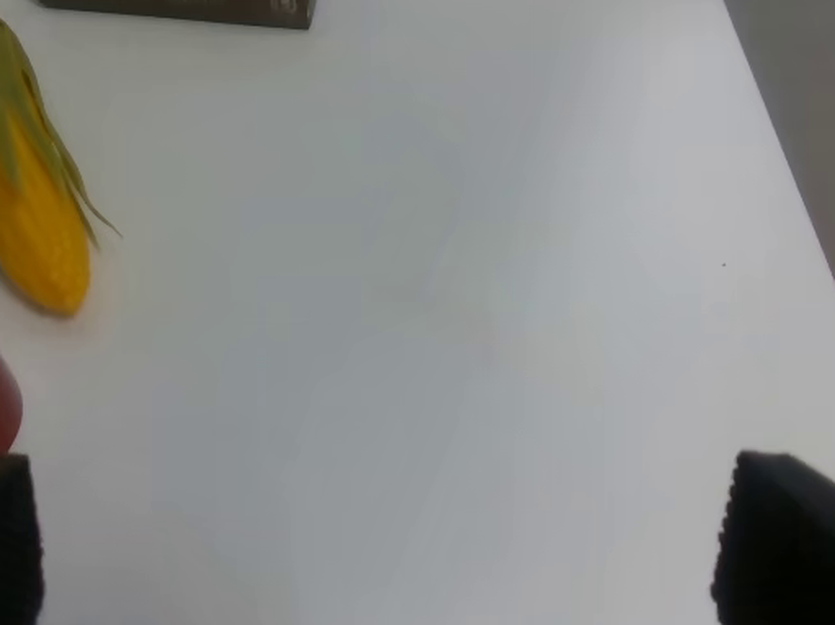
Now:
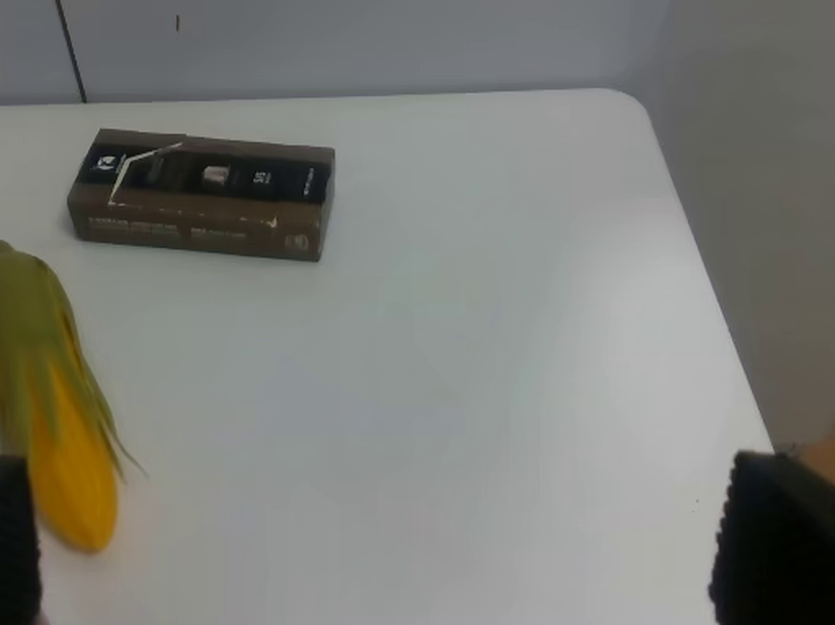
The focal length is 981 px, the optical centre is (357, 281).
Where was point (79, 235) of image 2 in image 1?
[42, 2]
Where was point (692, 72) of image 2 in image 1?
out of view
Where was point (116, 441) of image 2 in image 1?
[87, 203]
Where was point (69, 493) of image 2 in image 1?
[34, 248]
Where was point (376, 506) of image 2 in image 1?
[372, 269]
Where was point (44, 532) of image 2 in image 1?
[10, 294]
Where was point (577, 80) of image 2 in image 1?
out of view
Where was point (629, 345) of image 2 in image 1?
[650, 108]
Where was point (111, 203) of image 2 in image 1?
out of view
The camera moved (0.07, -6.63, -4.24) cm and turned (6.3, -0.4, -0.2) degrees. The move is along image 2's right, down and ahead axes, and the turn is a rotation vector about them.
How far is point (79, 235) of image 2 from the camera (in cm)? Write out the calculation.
In image 1: (42, 2)
Lens distortion: small
Corrected for the turn = (42, 2) rotated by (-6.3, 0.4, 0.2) degrees = (58, 115)
Shift in y = 115 - 235 = -120 px
Pixels from centre = 115 - 281 = -166 px
Depth = (focal length * move down - pixels from centre * move ahead) / shift = (981 * (-6.63) - (-166) * (-4.24)) / (-120) = (-6504.03 - 703.84) / (-120) = -7207.87 / (-120) = 60.1 cm
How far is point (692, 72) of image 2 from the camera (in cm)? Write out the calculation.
In image 1: out of view, so can't triangulate
Estimated depth ≈ 71.6 cm
